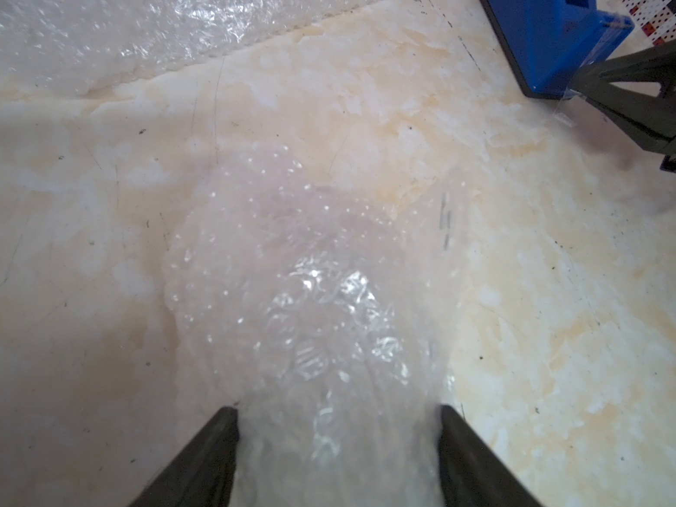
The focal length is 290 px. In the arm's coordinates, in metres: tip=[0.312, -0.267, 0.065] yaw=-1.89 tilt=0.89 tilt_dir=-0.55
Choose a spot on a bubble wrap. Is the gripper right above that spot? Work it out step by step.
Bubble wrap: at (151, 29)
Where the gripper would land: (303, 410)
Gap right in the picture: about -0.098 m
Gap up in the picture: about 0.180 m
Picture right, in the arm's axes = (cos(yaw), sin(yaw)) = (cos(-1.89), sin(-1.89)) = (-0.314, -0.949)
Picture up, in the arm's axes = (-sin(yaw), cos(yaw)) = (0.949, -0.314)
Move = gap right * picture right + gap up * picture up = -0.098 * (-0.314, -0.949) + 0.180 * (0.949, -0.314) = (0.202, 0.036) m
Target = tip + move = (0.312, -0.267) + (0.202, 0.036) = (0.514, -0.231) m
Distance to move = sqrt(0.202^2 + 0.036^2) = 0.205 m
Lined up (within 0.02 m)? 0.205 >= 0.02, so no
